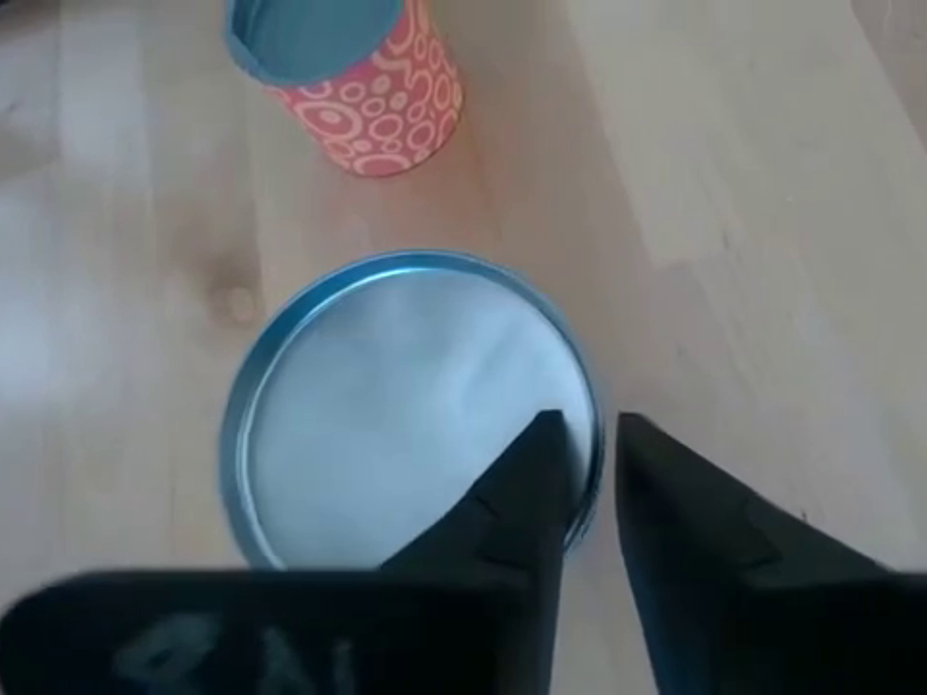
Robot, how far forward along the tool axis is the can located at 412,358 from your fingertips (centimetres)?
1.1 centimetres

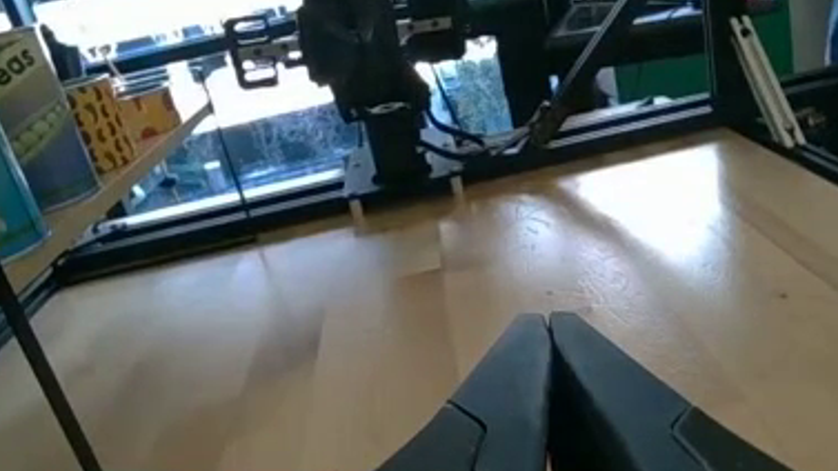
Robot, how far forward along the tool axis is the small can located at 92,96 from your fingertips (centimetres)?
36.6 centimetres

